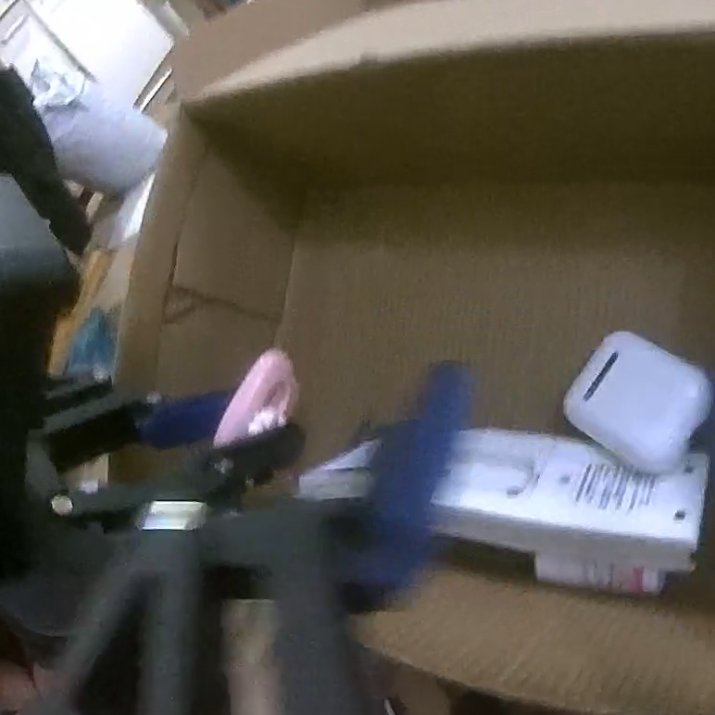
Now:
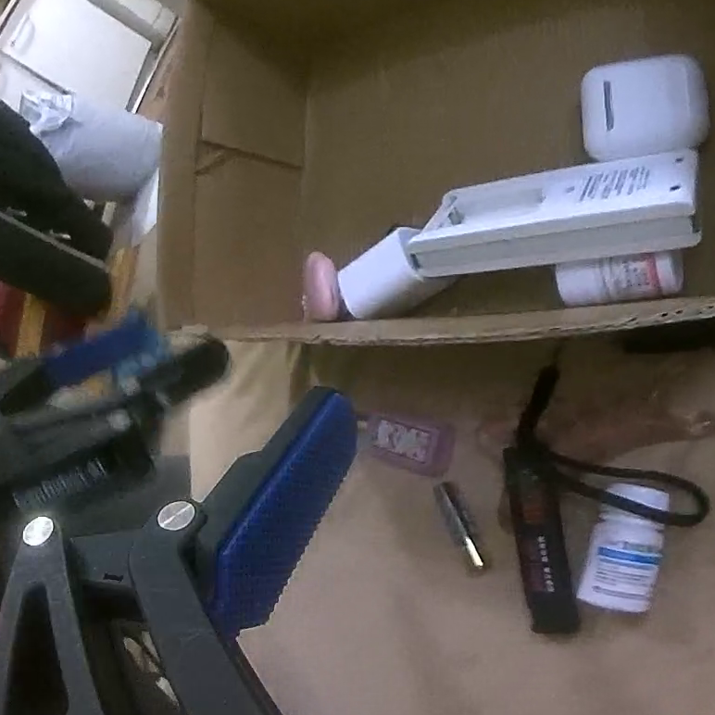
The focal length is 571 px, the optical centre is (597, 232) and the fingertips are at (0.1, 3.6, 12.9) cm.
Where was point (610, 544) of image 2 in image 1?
out of view
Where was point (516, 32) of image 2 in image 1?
[536, 250]
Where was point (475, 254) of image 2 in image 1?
[452, 521]
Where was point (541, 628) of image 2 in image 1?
out of view
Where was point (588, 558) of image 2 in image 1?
out of view
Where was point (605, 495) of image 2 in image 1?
out of view
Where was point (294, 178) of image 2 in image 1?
[268, 330]
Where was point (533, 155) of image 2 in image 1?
[530, 404]
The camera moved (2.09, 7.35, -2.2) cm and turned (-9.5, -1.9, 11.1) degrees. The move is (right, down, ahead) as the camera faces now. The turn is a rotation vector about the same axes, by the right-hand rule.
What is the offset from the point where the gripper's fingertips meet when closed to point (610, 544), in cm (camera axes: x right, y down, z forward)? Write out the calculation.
In image 1: out of view, so can't triangulate
Estimated depth ≈ 18.2 cm
Right of the camera ≈ 0.5 cm
Down from the camera ≈ 11.1 cm
Offset = (right, down, depth) - fingertips = (0.5, 11.1, 18.2) - (0.1, 3.6, 12.9) = (0.4, 7.5, 5.3) cm
Is that point where the fingertips would close? no
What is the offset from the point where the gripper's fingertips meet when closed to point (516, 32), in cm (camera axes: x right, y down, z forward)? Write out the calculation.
In image 1: (536, 250)
Lens distortion: too large to triangulate
Estimated depth ≈ 27.8 cm
Right of the camera ≈ -4.1 cm
Down from the camera ≈ -10.2 cm
Offset = (right, down, depth) - fingertips = (-4.1, -10.2, 27.8) - (0.1, 3.6, 12.9) = (-4.2, -13.8, 14.9) cm
Is that point where the fingertips would close? no
